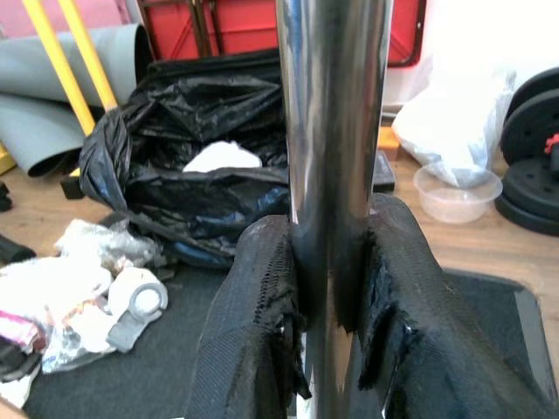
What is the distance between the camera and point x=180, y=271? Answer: ~673 mm
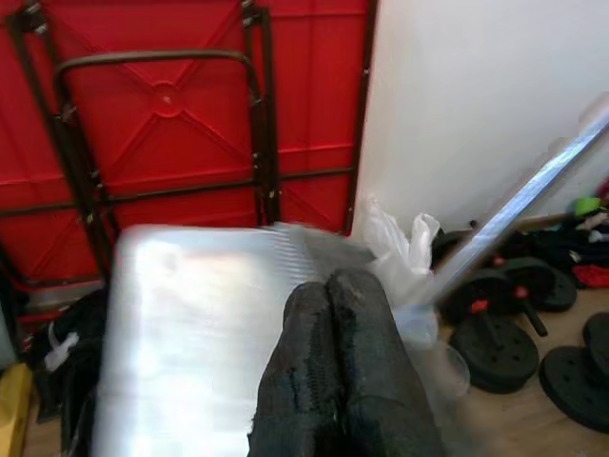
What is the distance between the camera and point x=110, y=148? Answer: ~774 mm
